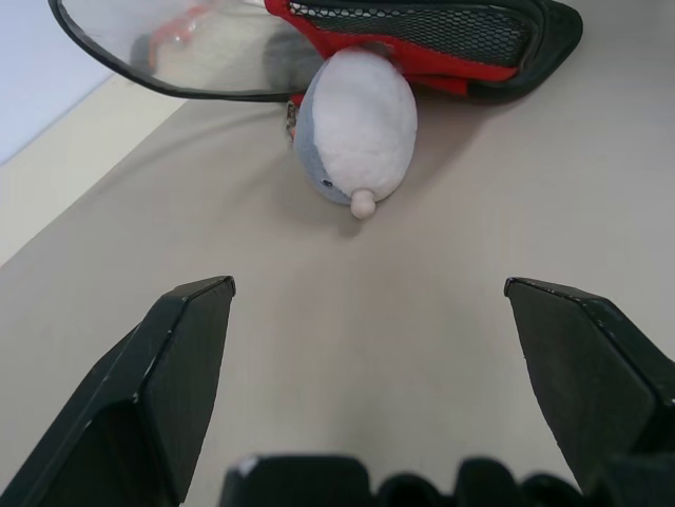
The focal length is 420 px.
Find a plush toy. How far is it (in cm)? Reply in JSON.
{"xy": [354, 133], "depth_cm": 20.7}
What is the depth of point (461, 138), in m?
0.25
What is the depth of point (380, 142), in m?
0.21
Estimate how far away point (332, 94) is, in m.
0.21
